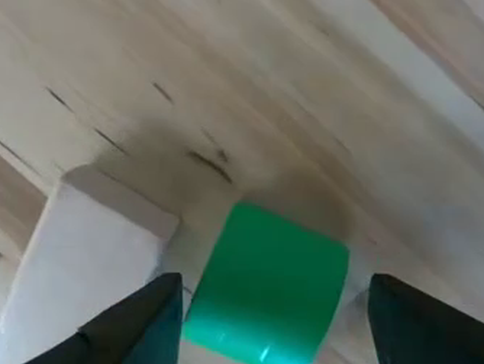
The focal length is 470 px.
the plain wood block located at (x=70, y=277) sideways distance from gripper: left: 0.053 m
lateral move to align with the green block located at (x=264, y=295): left: 0.005 m
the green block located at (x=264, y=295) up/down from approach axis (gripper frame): up: 0.005 m
